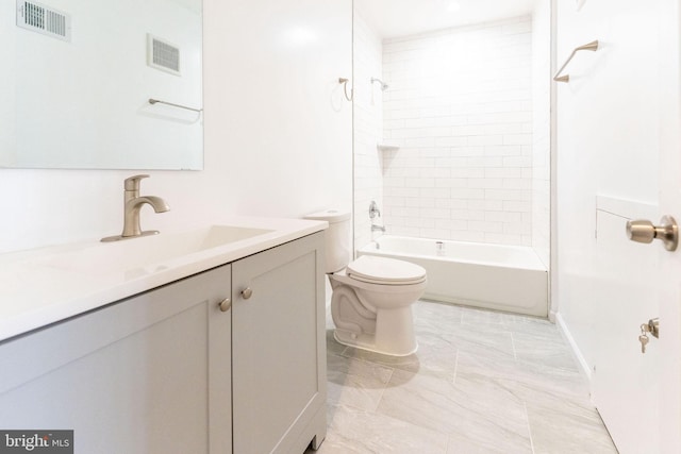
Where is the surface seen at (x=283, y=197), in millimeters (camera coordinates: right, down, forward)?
(-327, -171, 1946)

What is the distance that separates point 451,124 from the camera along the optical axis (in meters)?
3.50

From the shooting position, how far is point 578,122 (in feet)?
5.90

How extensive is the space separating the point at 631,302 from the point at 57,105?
1847 millimetres

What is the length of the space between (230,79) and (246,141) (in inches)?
11.1

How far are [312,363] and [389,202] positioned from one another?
9.11 feet

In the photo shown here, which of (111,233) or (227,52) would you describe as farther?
(227,52)

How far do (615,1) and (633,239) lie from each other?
1.19 m

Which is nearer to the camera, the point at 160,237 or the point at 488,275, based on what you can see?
the point at 160,237

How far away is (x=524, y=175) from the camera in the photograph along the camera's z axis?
325cm

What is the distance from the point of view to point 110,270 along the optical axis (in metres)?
0.94

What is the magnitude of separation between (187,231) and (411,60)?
327 cm

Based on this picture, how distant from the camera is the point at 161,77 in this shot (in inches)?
48.0

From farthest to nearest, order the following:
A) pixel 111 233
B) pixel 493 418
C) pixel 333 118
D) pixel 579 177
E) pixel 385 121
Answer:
pixel 385 121, pixel 333 118, pixel 579 177, pixel 493 418, pixel 111 233

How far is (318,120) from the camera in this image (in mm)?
2322

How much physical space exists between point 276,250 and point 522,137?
309cm

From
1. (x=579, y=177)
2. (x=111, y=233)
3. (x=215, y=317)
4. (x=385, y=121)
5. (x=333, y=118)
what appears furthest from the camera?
(x=385, y=121)

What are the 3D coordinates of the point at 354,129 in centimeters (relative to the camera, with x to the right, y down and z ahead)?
(13, -86, 298)

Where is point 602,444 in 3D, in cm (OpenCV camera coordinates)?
(100, 83, 129)

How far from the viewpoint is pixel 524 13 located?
310cm

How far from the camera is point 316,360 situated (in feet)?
4.16

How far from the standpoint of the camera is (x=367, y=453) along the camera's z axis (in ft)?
4.21

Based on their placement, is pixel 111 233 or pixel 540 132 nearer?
pixel 111 233
